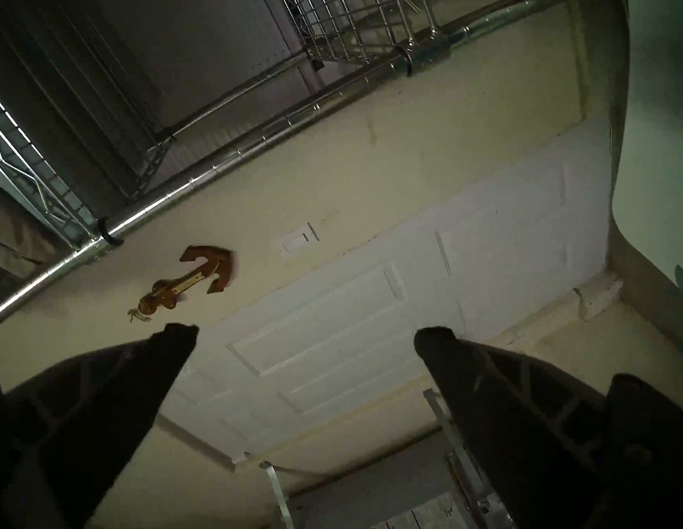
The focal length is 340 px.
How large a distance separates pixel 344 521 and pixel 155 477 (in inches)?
35.94

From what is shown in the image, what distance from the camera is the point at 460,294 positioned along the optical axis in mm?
1302

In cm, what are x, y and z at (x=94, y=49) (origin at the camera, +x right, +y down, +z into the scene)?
(-43.8, -38.9, 48.6)

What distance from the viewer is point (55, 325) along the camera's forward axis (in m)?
0.851

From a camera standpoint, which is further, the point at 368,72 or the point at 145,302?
the point at 145,302

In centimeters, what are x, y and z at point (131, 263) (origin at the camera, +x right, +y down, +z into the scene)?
(-55.1, 0.1, 81.9)

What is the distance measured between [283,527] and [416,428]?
83.0cm

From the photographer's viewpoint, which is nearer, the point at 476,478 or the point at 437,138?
the point at 437,138

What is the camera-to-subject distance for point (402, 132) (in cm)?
84.7

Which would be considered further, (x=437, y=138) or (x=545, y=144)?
(x=545, y=144)

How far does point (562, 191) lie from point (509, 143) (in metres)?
0.372

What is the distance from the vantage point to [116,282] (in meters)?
0.834

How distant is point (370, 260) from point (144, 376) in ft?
3.303

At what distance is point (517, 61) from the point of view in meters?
0.819

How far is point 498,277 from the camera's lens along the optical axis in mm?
1312

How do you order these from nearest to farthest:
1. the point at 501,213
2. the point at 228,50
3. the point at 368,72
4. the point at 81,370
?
the point at 81,370, the point at 368,72, the point at 228,50, the point at 501,213

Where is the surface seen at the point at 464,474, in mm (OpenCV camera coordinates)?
(528, 884, 1372)

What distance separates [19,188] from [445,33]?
39.6cm

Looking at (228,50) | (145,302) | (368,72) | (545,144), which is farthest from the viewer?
(545,144)

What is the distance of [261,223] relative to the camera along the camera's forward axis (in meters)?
0.870

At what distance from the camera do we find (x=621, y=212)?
396 millimetres

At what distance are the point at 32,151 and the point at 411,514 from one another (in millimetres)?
1719

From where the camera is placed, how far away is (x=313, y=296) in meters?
1.089
